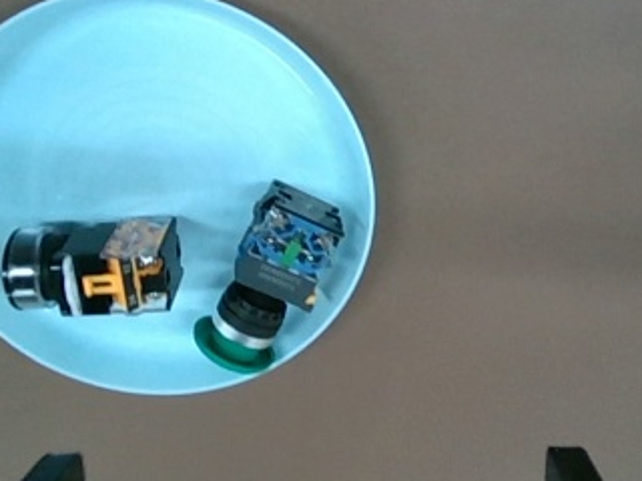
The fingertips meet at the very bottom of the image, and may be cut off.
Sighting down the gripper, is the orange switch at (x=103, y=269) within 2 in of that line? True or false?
false
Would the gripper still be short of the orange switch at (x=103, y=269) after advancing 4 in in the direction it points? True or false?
true
